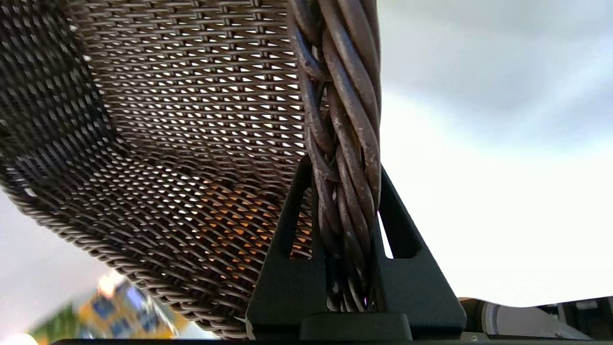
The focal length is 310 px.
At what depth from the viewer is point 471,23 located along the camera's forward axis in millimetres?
206

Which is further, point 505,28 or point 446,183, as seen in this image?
point 446,183

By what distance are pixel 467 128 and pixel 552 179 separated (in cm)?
7.9

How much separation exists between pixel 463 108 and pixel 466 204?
9.8 cm

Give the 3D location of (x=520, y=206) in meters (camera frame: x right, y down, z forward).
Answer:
(0.215, 0.021, 0.262)

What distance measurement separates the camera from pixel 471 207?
28.6cm

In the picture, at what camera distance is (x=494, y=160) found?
252 millimetres

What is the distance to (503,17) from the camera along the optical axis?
19.6 cm

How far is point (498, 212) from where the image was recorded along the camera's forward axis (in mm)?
275

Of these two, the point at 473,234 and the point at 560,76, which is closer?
the point at 560,76

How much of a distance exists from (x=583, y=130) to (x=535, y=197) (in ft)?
0.211

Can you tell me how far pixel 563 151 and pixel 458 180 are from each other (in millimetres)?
79

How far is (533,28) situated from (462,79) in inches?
2.02

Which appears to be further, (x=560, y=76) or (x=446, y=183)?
(x=446, y=183)

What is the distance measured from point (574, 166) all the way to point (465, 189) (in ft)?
0.262

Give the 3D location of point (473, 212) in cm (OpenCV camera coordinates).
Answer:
(18.8, 2.8, 28.8)

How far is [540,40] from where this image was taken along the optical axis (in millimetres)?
193

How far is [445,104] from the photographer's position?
249 mm

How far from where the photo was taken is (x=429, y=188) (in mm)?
298

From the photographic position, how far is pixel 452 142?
0.262 meters

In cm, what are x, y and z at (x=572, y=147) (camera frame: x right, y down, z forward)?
(22.0, -2.7, 21.8)
